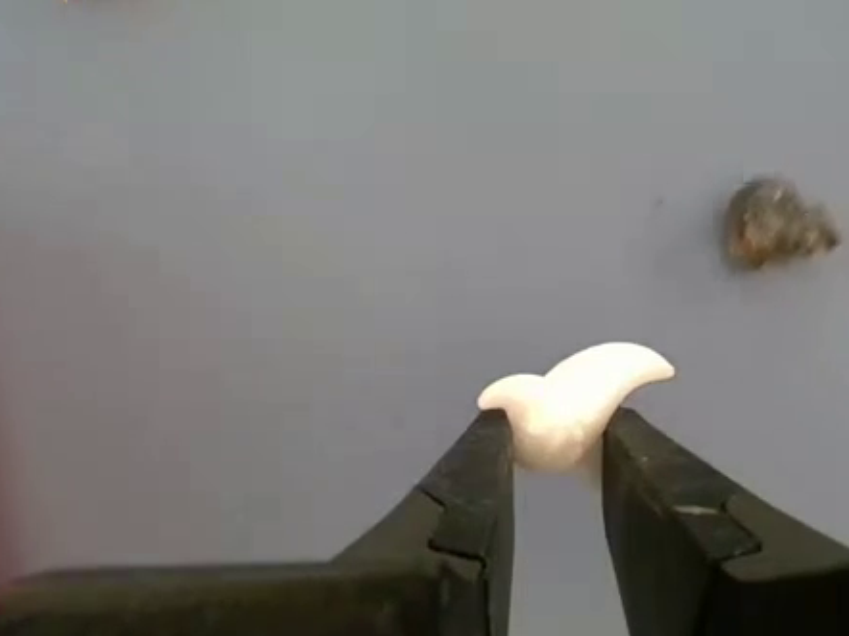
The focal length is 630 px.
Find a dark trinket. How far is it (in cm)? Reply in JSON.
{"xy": [780, 220], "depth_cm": 15.7}
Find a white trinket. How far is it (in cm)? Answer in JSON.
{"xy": [569, 400], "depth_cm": 9.6}
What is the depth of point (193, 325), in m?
0.154
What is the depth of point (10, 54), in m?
0.156
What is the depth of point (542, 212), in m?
0.158
